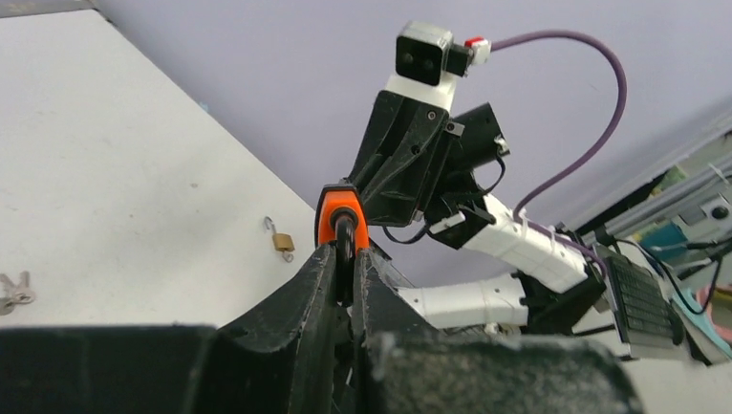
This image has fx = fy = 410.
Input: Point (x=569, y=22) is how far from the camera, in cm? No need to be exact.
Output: I'd estimate 69 cm.
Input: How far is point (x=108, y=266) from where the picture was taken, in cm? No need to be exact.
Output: Approximately 53 cm.
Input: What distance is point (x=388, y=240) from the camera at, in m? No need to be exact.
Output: That's 0.95 m.
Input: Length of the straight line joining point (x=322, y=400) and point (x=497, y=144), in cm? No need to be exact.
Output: Best guess: 35 cm.
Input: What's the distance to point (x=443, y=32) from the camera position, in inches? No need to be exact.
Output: Maybe 13 in.
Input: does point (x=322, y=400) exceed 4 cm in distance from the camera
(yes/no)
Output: yes
